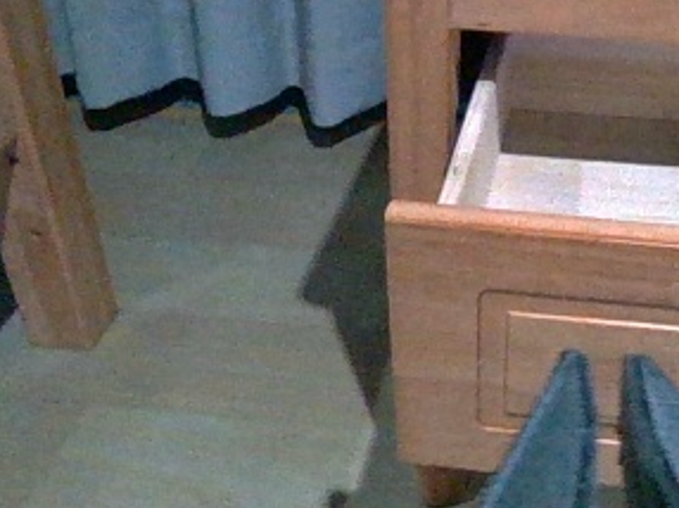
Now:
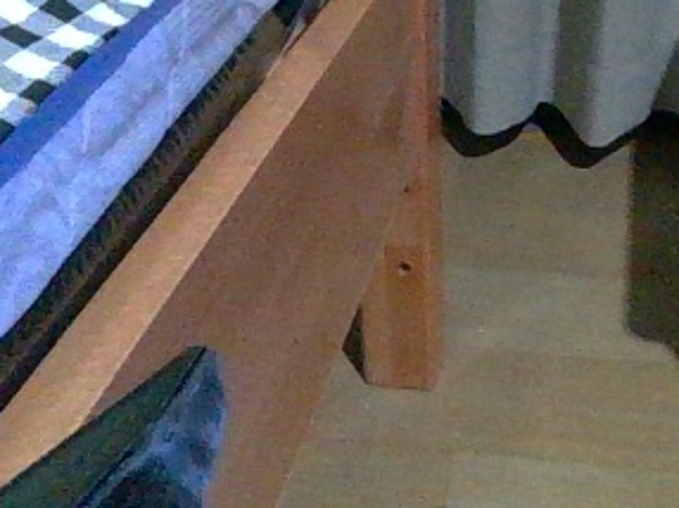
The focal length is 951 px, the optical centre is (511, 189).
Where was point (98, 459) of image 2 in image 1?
on the gripper
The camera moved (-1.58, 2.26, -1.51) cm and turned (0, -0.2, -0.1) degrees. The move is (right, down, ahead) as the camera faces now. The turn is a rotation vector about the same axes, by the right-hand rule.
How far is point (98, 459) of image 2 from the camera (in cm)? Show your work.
Match in image 1: it moves with the camera, so can't triangulate
Estimated depth: about 8.0 cm
